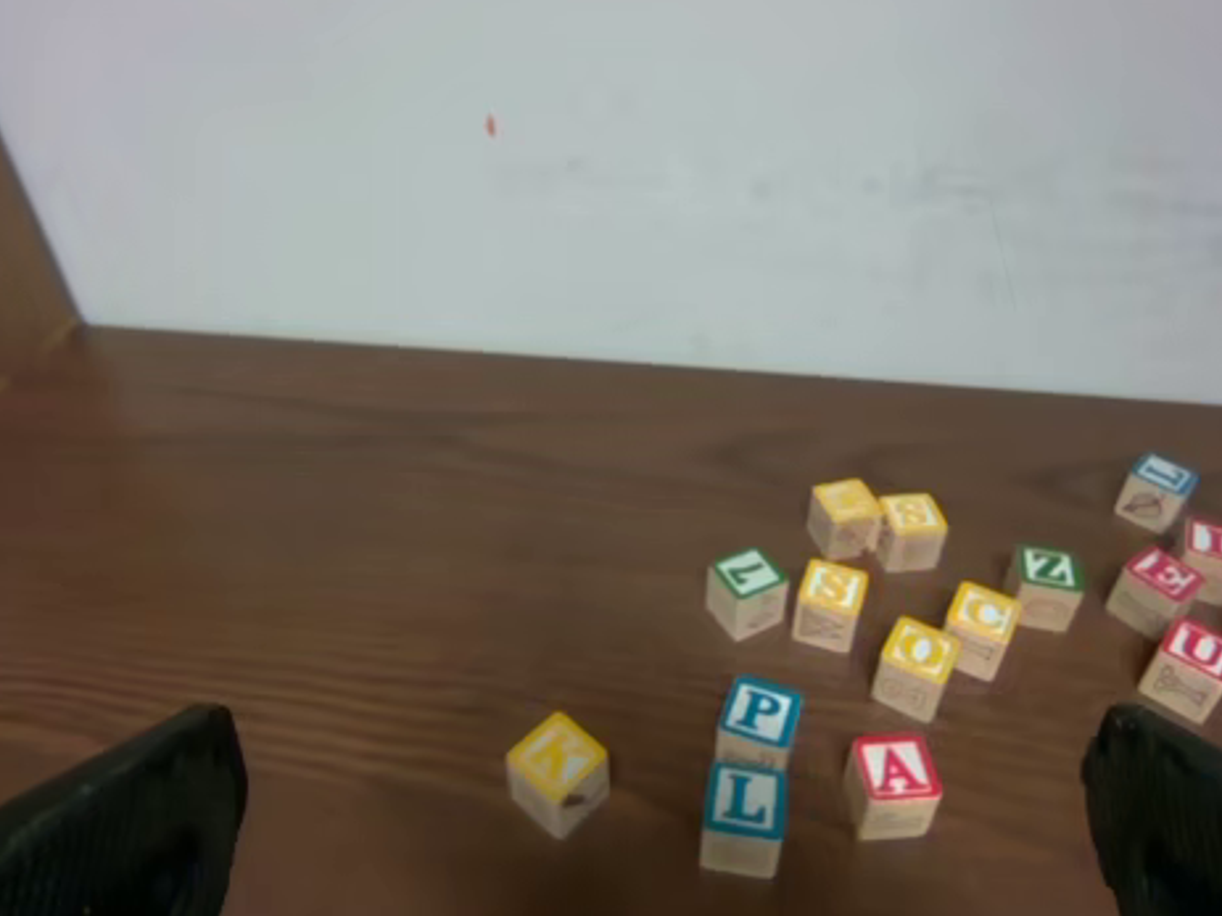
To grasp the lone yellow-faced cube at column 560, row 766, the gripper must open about 0.04 m.
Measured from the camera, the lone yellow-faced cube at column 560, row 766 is 0.34 m away.
